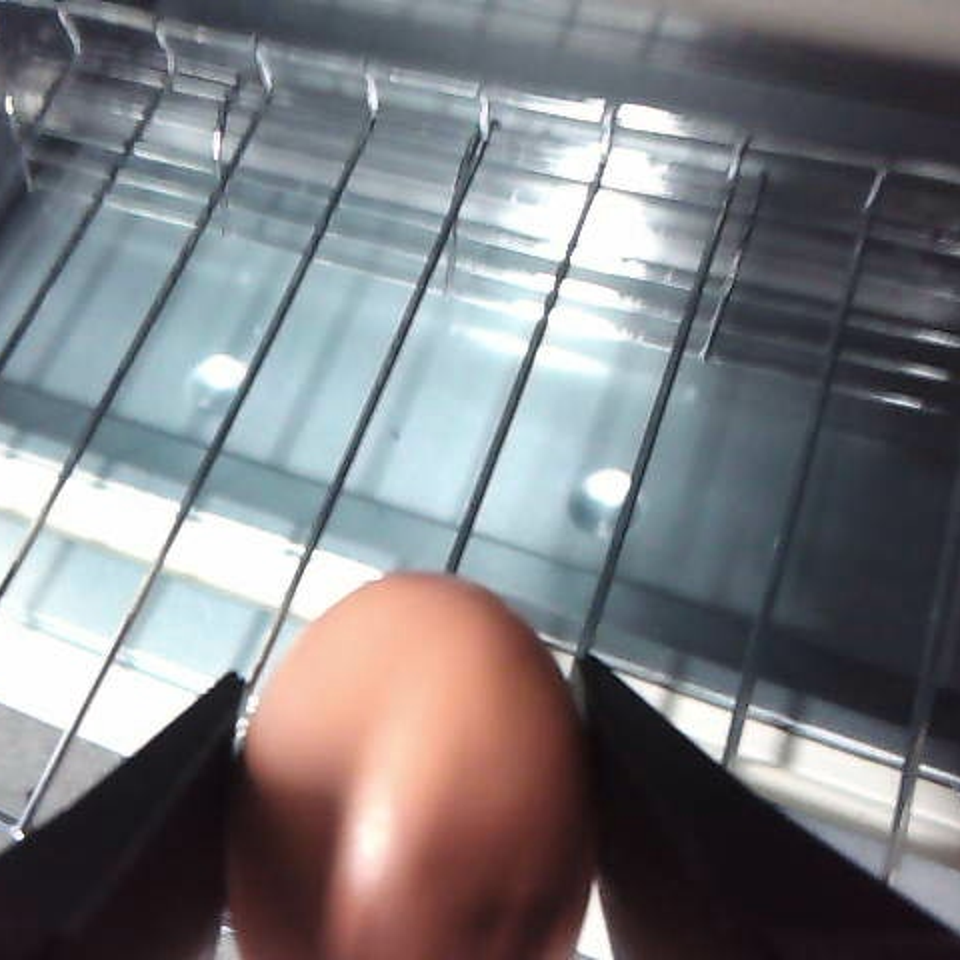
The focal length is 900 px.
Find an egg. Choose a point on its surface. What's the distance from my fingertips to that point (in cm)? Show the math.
Where the fingertips would meet: at (413, 693), depth ≈ 12.3 cm
Egg: at (411, 815), depth ≈ 8.9 cm
Ahead = object depth − fingertip depth = 8.9 − 12.3 = -3.4 cm
Right of the fingertips ≈ 0.0 cm
Down from the fingertips ≈ 0.4 cm
Total distance = √(ahead² + right² + down²) = √((-3.4)² + 0.0² + 0.4²) = 3.4 cm
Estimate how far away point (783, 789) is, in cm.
15.9
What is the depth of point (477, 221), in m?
0.227
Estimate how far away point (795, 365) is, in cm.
21.2
